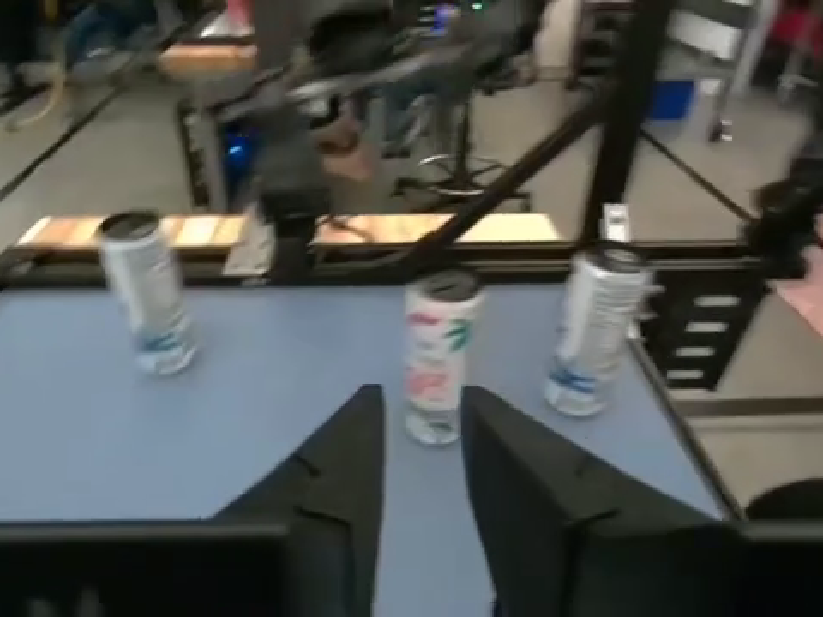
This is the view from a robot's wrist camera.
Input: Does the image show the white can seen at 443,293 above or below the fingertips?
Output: above
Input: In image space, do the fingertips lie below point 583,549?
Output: no
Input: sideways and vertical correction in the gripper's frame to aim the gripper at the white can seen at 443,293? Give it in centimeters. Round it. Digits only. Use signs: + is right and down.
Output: (4, 7)
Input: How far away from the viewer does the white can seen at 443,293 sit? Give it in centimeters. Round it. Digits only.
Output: 41
